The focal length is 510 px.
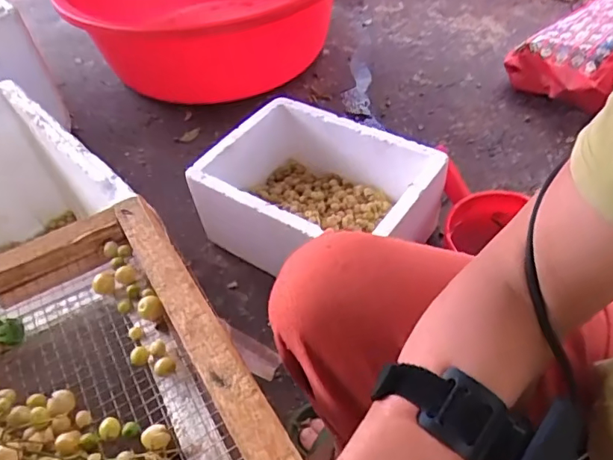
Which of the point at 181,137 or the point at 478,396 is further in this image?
the point at 181,137

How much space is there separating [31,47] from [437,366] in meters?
1.170

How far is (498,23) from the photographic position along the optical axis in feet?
4.989

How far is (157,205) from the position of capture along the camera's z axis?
1.045m

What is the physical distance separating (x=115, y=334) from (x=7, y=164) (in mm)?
614

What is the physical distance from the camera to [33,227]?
958 mm

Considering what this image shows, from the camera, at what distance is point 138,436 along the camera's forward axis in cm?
35.8

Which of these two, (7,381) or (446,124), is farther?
(446,124)

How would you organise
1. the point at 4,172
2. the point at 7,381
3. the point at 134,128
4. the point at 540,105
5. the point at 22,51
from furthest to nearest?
the point at 134,128 → the point at 540,105 → the point at 22,51 → the point at 4,172 → the point at 7,381

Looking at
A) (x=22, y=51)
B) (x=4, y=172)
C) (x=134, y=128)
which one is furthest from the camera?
(x=134, y=128)

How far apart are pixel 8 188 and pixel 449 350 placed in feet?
2.833

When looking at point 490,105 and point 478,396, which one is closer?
point 478,396

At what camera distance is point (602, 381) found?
0.327m

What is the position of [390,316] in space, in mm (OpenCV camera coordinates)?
(56, 58, 345)

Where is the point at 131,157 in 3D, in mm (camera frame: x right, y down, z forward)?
(-412, -171, 1202)

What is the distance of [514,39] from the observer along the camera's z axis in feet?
4.750

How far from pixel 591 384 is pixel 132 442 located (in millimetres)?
310

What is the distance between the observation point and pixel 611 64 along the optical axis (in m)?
1.045

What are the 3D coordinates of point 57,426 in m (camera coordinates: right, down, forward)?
(-0.178, 0.139, 0.364)

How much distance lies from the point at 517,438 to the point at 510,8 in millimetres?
1608

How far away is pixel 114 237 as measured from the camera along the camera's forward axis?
0.486 metres

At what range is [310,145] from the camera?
1003 mm

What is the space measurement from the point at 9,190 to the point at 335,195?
1.892 feet
